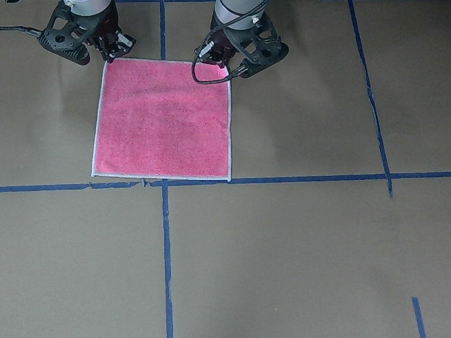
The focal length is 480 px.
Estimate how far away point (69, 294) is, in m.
0.751
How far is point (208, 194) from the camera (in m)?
0.828
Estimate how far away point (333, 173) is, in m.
0.852
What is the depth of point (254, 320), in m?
0.749
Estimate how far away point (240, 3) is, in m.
0.670
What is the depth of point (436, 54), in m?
0.969
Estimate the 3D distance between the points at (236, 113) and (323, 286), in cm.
33.3
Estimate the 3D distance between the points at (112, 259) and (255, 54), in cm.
40.0
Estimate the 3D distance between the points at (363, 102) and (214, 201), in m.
0.352
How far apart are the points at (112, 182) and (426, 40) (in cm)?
68.9
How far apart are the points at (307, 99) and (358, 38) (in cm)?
18.3
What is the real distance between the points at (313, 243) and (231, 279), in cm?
15.1
